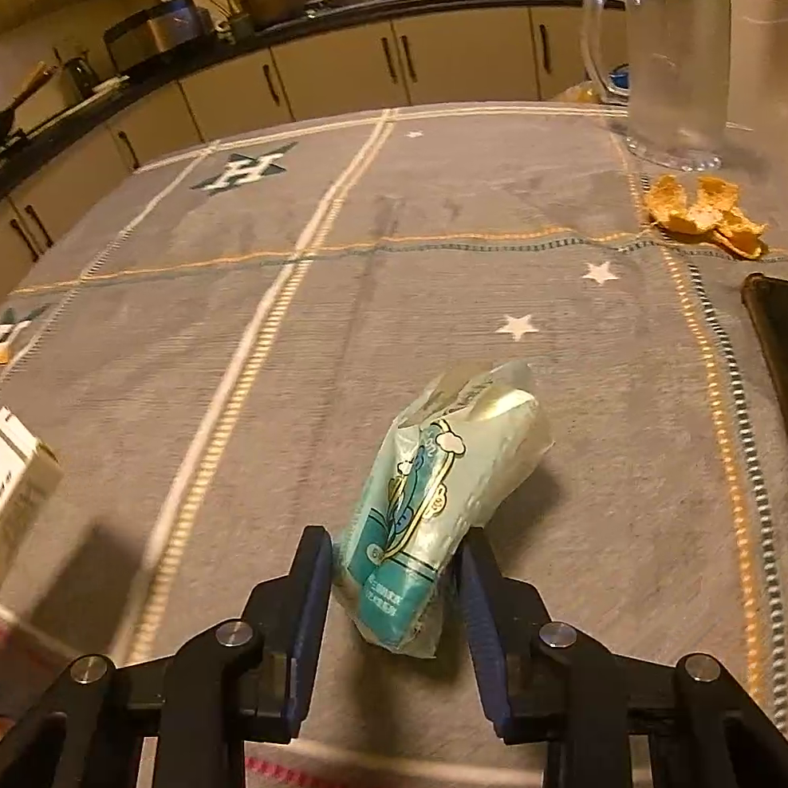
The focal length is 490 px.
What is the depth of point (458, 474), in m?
0.119
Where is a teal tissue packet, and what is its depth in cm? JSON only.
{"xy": [438, 501], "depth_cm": 11.5}
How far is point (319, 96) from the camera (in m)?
1.226
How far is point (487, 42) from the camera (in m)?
1.003
